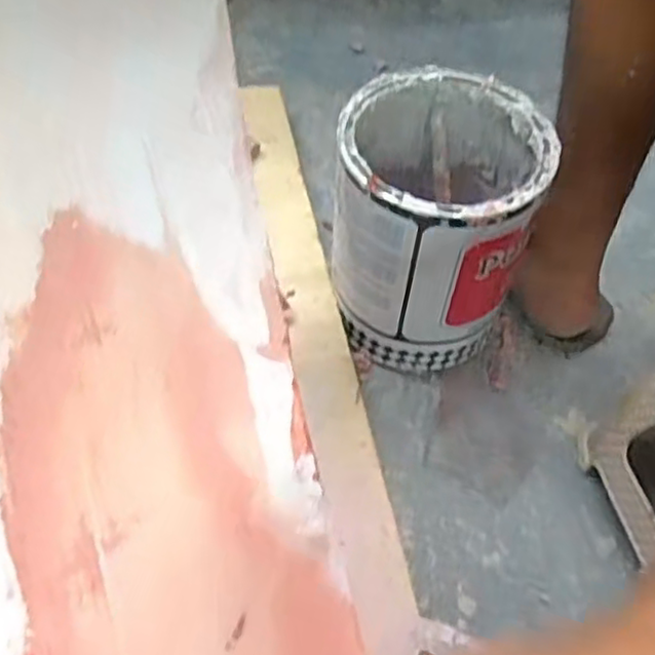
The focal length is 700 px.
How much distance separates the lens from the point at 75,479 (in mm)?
245

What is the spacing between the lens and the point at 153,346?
9.80 inches

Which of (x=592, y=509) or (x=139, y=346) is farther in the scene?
(x=592, y=509)

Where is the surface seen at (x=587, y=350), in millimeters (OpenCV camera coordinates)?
(251, 22, 678)

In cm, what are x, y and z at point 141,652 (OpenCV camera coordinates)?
(-6.4, 11.2, 24.3)

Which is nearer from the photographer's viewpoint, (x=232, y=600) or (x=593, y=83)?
(x=232, y=600)

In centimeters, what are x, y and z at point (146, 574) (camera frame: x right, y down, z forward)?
(-6.4, 8.7, 24.8)

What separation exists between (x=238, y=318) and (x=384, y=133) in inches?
16.66

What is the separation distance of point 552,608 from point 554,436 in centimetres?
14.9

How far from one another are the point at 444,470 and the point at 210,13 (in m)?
0.45

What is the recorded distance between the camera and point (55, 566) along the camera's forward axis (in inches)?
9.57

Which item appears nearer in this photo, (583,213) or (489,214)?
(489,214)

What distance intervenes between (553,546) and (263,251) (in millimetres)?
429

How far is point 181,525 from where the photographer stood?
254 millimetres

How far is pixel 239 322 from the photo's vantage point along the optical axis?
0.26 meters

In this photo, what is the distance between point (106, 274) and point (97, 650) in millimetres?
128

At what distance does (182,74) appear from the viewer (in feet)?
0.75

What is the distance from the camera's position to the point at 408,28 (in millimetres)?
987

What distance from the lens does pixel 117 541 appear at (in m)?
0.25

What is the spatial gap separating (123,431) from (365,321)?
1.255 feet

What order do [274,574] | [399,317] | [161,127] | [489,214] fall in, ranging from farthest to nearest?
[399,317] → [489,214] → [274,574] → [161,127]

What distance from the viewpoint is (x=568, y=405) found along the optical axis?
64.7 centimetres

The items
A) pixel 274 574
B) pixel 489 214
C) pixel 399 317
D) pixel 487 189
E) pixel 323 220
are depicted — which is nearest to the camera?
pixel 274 574
